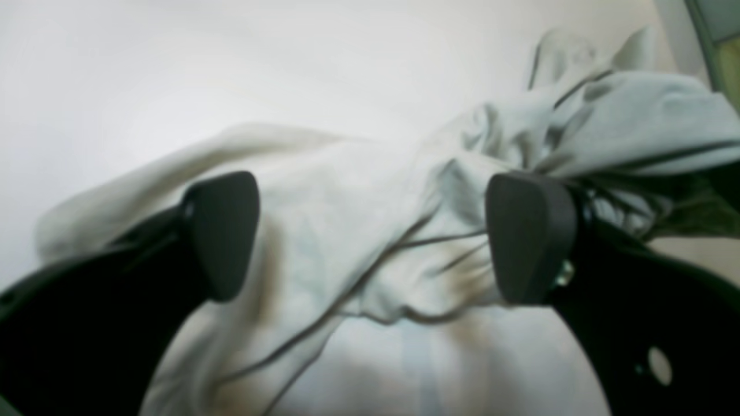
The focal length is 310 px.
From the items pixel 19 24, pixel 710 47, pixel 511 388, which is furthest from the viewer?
pixel 710 47

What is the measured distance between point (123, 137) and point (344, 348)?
0.162 metres

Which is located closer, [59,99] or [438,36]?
[59,99]

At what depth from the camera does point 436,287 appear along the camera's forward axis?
0.161 m

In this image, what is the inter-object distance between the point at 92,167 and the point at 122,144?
0.017 metres

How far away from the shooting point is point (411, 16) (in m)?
0.227

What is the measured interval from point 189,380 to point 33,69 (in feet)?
0.545

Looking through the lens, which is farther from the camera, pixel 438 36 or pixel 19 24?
pixel 438 36

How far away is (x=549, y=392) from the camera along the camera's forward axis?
229 millimetres

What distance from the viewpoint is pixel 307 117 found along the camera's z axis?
191 mm

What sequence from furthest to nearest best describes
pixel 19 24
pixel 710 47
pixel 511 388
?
pixel 710 47
pixel 511 388
pixel 19 24

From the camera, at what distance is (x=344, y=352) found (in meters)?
0.181

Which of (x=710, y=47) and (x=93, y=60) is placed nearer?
(x=93, y=60)

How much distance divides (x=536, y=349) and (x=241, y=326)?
0.669 feet

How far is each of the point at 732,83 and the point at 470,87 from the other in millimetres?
430

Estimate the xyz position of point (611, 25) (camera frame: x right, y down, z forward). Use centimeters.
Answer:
(23.9, -18.9, 31.4)

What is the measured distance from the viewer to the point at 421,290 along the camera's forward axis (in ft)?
0.531

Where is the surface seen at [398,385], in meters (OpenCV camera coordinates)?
(0.013, 0.106, 0.190)

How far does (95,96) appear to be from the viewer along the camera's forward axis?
15.4 cm

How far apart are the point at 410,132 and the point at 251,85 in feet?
0.337

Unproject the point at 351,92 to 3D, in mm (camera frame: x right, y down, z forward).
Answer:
(-16, -77, 203)

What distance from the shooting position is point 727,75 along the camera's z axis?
1.297ft

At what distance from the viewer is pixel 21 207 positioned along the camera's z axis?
13.9 centimetres
